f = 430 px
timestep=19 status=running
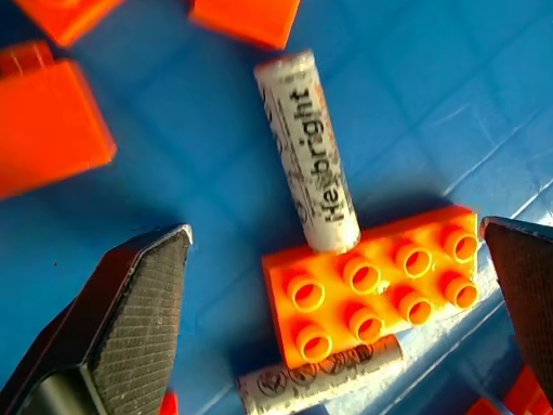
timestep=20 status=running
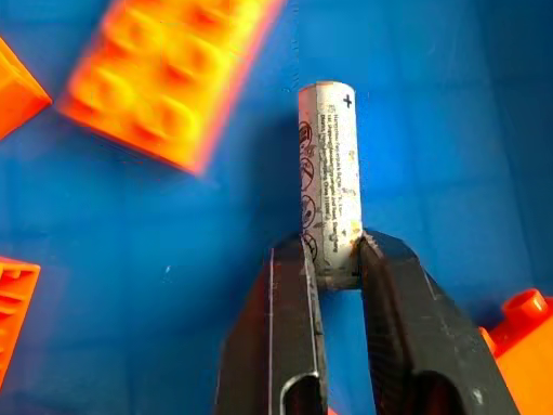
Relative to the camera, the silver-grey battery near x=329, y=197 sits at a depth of 0.093m.
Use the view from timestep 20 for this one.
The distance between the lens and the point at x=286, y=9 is 0.115m.
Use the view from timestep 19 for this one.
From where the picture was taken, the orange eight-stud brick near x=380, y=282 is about 0.108m away.
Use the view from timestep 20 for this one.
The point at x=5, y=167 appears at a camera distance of 0.106m.
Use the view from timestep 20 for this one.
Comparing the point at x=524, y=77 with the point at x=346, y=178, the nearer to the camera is the point at x=346, y=178.
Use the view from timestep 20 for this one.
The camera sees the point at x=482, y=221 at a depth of 0.110m.
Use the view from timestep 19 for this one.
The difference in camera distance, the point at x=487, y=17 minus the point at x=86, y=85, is 0.024m.
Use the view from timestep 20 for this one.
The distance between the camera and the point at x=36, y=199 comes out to 0.105m.
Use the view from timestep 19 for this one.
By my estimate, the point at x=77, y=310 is 0.064m from the camera.
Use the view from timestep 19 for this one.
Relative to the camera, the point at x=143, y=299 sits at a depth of 0.070m.
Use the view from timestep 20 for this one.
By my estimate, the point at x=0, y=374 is 0.095m from the camera.
